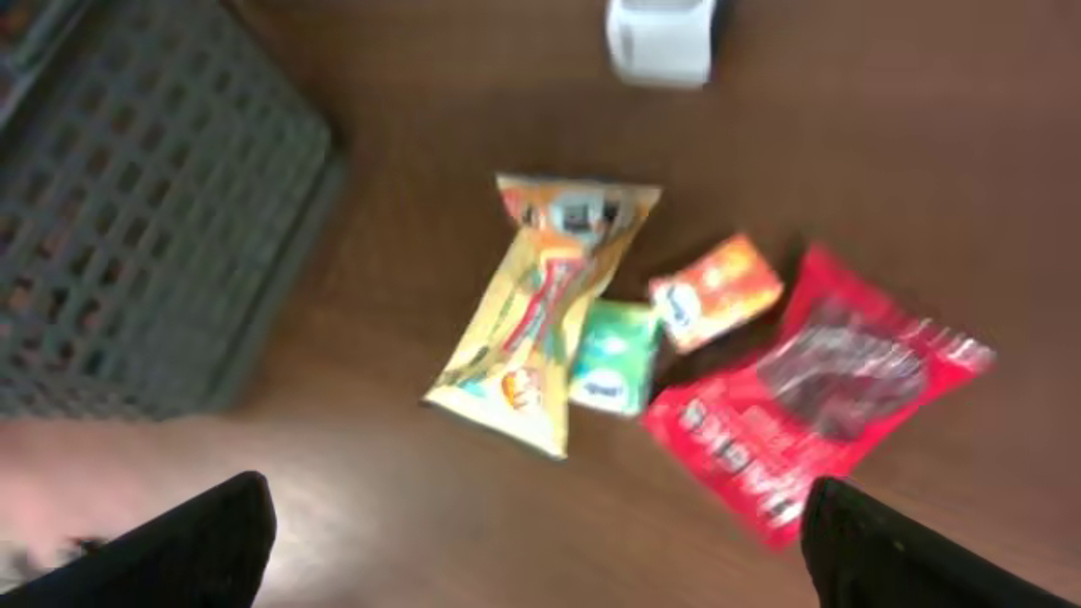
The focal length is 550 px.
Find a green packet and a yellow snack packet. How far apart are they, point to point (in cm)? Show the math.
Green packet: at (613, 363), depth ≈ 37.8 cm
Yellow snack packet: at (500, 385), depth ≈ 38.5 cm
Offset across the image ≈ 8.0 cm
Depth offset = 38.5 − 37.8 = 0.7 cm
Distance = √(offset across the image² + depth offset²) = √(8.0² + 0.7²) = 8.0 cm
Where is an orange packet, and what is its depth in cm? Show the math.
Pixel: (706, 298)
Edge pixels: (662, 321), (768, 264)
Size in the image = √((768 − 662)² + (321 − 264)²) = 120 px
Physical size ≈ 7.9 cm
Distance from the camera = focal length × physical size / size in the image = 550 × 7.9 / 120 = 36.2 cm
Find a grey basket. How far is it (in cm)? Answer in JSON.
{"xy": [171, 171], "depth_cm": 43.8}
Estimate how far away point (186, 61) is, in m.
0.429
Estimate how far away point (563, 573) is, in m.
0.370
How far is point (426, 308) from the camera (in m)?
0.502
